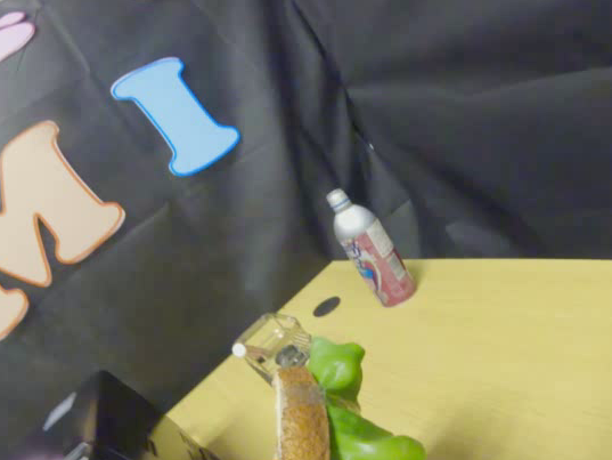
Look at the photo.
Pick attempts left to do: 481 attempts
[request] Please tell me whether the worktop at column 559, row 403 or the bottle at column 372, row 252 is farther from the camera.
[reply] bottle
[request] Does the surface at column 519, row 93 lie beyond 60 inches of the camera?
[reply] No.
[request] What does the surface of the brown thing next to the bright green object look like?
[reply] Speckled and rough
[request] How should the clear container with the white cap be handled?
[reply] Grip it gently around its sides so it isn't squeezed or tipped over.
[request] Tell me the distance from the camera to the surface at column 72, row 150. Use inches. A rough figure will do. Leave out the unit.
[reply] 24
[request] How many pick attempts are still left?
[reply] There are 481 attempts left.
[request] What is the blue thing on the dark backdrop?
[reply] A letter I
